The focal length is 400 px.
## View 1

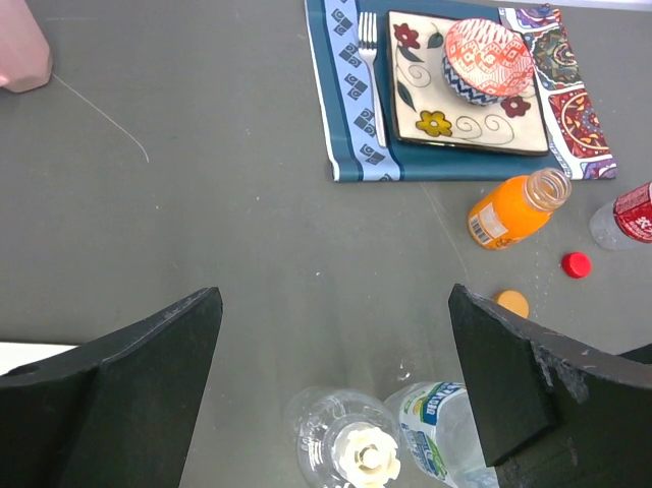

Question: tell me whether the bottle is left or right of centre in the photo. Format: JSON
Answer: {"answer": "right"}

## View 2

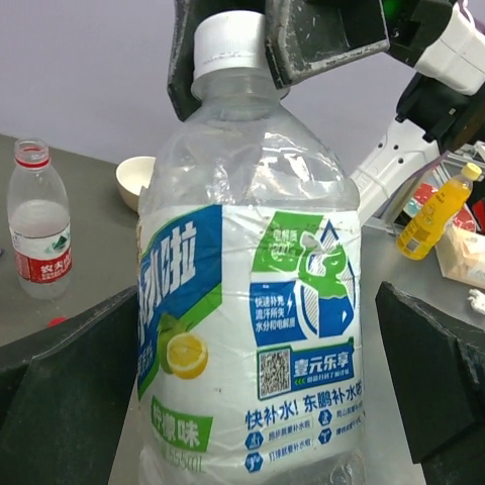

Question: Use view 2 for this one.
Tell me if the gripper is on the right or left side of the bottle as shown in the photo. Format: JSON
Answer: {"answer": "right"}

